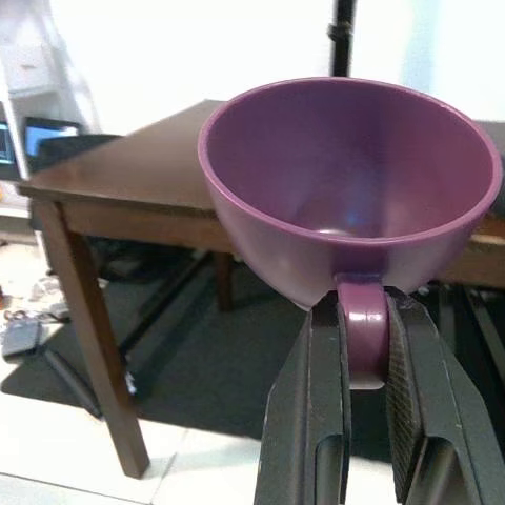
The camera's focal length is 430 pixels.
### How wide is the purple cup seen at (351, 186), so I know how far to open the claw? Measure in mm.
79 mm

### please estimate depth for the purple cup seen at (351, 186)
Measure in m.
0.178 m

